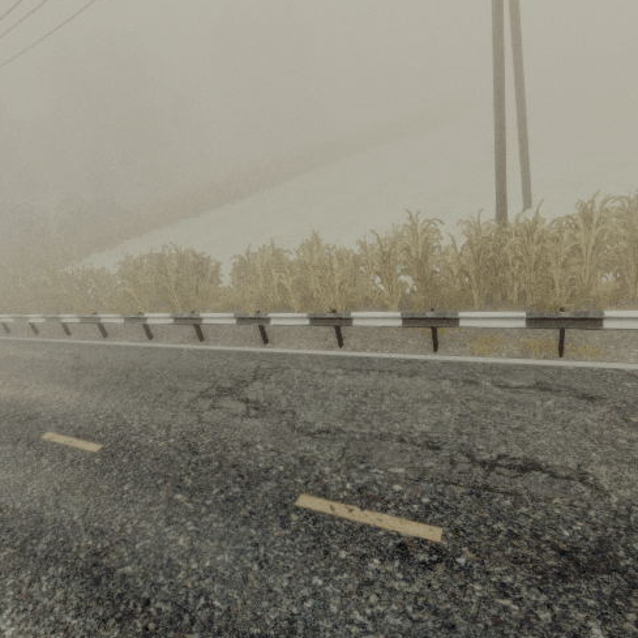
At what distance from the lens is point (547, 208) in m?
16.4

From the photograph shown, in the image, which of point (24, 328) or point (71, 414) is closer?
point (71, 414)

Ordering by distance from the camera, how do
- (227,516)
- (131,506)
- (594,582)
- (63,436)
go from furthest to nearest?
(63,436) > (131,506) > (227,516) > (594,582)

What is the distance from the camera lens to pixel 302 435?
21.2 feet

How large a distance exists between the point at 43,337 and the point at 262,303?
28.1 ft

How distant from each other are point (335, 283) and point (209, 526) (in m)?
6.07

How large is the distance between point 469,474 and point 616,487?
1.45 metres

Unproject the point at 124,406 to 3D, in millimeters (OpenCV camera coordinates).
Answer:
(-4041, 1815, 8284)

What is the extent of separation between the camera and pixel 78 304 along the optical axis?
1585cm

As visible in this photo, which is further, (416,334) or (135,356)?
(135,356)

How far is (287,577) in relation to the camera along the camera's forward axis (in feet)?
14.7

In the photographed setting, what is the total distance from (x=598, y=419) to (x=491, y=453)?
58.5 inches

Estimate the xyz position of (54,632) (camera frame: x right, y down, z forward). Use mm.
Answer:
(-2995, 3540, 4395)

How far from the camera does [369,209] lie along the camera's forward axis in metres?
23.0

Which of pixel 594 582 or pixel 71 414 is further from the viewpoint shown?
pixel 71 414

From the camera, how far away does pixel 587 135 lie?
26.2m

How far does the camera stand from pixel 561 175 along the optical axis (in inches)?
782

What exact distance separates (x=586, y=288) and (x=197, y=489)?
26.8ft

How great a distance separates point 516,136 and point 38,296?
32.1 m

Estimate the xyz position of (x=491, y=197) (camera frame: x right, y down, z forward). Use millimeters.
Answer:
(7509, -5336, 19318)

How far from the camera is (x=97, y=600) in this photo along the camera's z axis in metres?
4.62

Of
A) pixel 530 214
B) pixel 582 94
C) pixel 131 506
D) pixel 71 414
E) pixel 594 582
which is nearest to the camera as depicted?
pixel 594 582

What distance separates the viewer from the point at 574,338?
7758 mm
